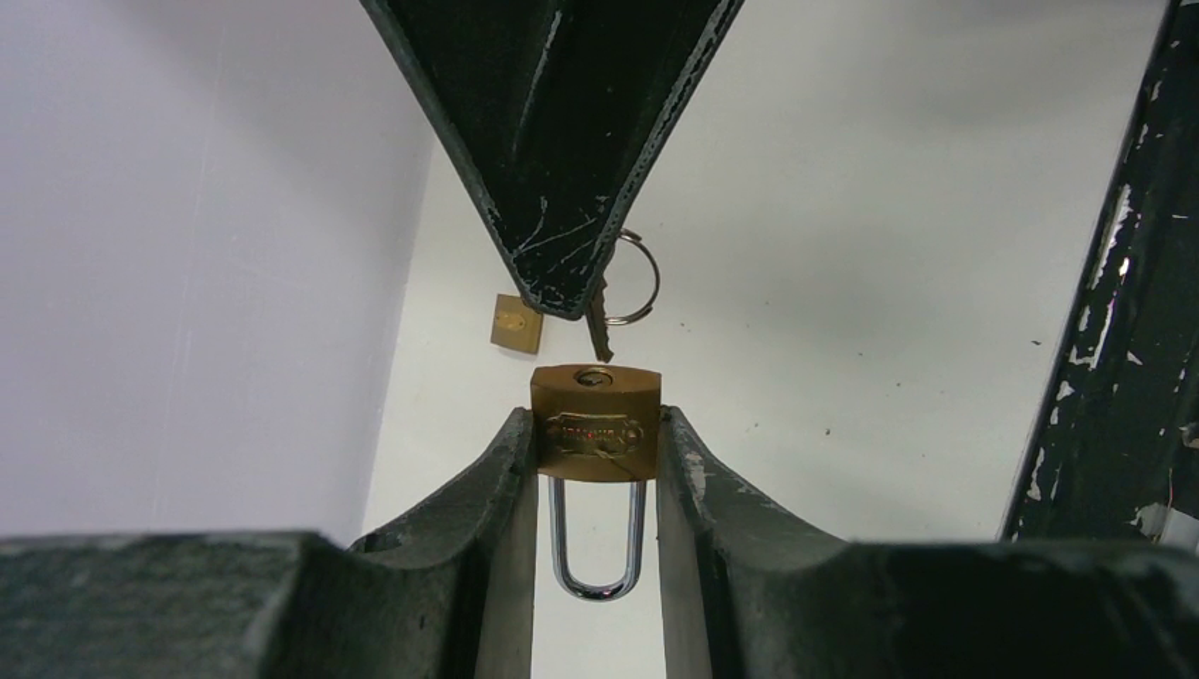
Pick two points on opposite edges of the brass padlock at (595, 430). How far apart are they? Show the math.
Real size ≈ 2.7 cm
Edges: (595, 365), (595, 481)
Size in the image = 481 - 365 = 116 px
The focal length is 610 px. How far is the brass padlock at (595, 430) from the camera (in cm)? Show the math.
Depth = focal length * real size / size in the image = 610 * 2.7 / 116 = 14.2 cm
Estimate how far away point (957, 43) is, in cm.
32.9
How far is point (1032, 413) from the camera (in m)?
0.290
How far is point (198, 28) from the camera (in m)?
0.625
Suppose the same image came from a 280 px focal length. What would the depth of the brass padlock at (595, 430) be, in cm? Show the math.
Depth = focal length * real size / size in the image = 280 * 2.7 / 116 = 6.5 cm
